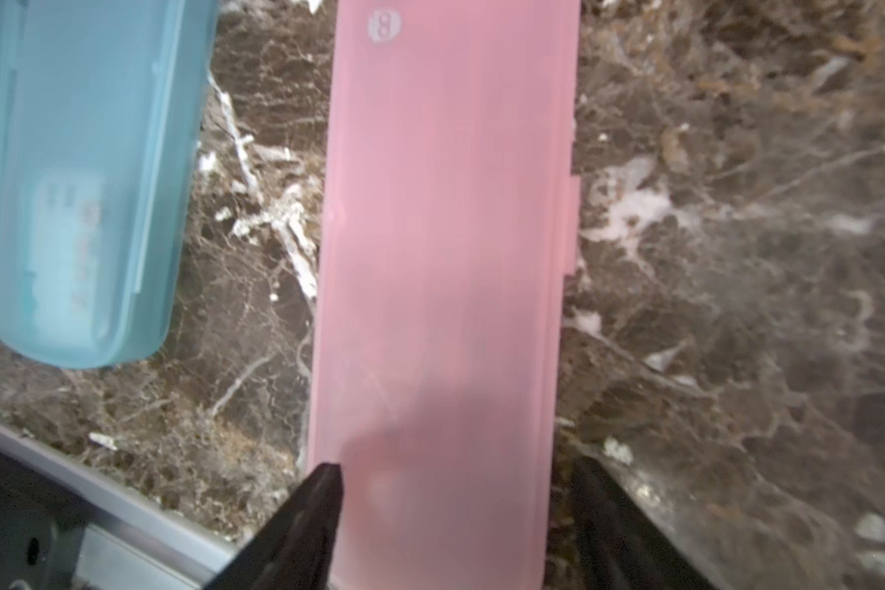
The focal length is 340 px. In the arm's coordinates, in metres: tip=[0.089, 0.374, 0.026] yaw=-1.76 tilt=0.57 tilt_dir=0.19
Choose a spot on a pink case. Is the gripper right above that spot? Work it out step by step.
Pink case: pixel (452, 192)
Spot straight below the gripper: (462, 461)
Error right in the image ~ -0.003 m
Error up in the image ~ 0.083 m
Image right, in the arm's axes = (cos(yaw), sin(yaw)) = (cos(-1.76), sin(-1.76)) = (-0.188, -0.982)
Image up, in the arm's axes = (-sin(yaw), cos(yaw)) = (0.982, -0.188)
Move = error right * image right + error up * image up = -0.003 * (-0.188, -0.982) + 0.083 * (0.982, -0.188) = (0.082, -0.013) m
New position = tip + move = (0.089, 0.374) + (0.082, -0.013) = (0.171, 0.361) m
Length of the move = sqrt(0.082**2 + (-0.013)**2) = 0.083 m
Lined up (within 0.02 m)? 0.083 >= 0.02, so no
